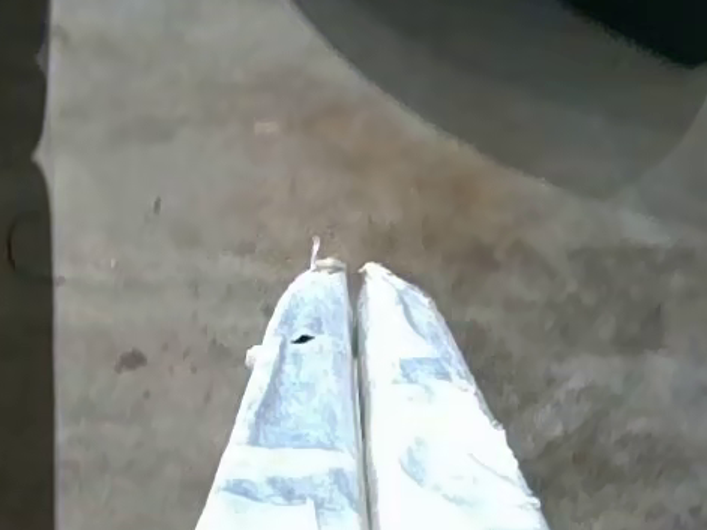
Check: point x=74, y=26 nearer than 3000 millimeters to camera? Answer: yes
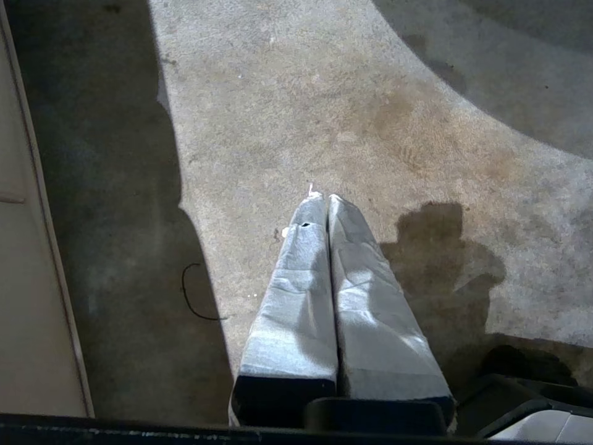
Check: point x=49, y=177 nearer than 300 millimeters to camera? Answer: no
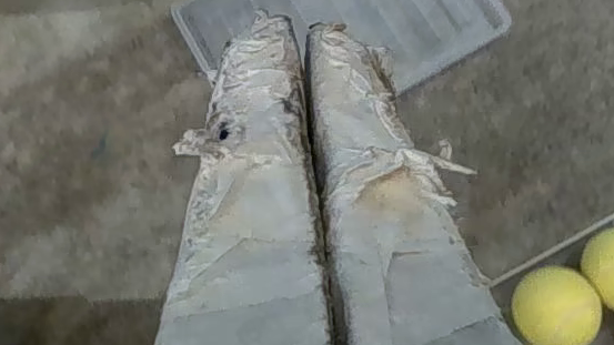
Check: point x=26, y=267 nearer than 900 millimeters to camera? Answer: yes
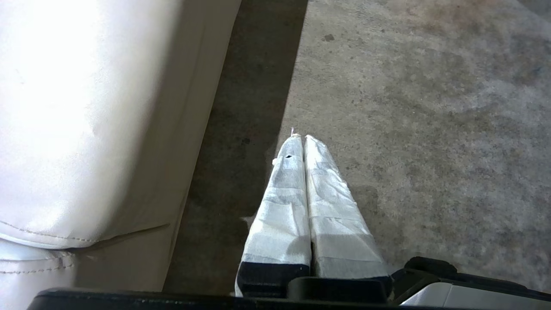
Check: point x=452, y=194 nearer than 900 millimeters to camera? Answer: yes
